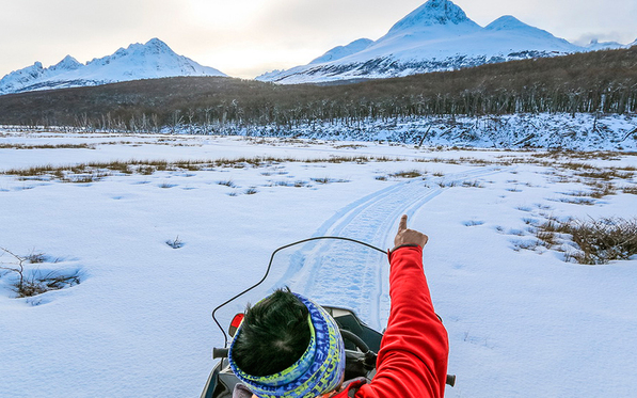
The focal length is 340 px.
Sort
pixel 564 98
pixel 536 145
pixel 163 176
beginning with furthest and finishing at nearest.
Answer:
pixel 564 98
pixel 536 145
pixel 163 176

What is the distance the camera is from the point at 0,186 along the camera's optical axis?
877cm

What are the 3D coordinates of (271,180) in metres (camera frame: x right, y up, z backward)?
(-1.55, 0.60, -11.58)

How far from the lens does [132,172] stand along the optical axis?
12390 mm

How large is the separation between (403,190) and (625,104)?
52.1m

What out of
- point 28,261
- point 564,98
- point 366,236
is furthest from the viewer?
point 564,98

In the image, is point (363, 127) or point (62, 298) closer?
point (62, 298)

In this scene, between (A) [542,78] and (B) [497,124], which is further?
(A) [542,78]

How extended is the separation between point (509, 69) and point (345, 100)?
35.4 m

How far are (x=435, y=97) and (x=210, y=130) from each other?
43.2 meters

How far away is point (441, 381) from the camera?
50.1 inches

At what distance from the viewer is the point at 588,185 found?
11.2m

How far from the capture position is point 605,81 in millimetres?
48014

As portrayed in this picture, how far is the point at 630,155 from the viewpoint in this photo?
25391 millimetres

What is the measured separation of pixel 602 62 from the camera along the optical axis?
202 feet

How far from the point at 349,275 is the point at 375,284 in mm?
356

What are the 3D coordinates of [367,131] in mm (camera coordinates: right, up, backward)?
(7705, 10199, -52080)

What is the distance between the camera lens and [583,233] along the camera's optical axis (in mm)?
5112

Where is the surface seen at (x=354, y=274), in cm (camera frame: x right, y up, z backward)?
(47, -95, -415)

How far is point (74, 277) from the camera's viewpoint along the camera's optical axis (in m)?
3.89

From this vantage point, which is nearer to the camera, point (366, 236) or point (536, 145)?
point (366, 236)

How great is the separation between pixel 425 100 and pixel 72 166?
55.4 meters

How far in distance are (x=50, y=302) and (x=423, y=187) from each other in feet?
31.9
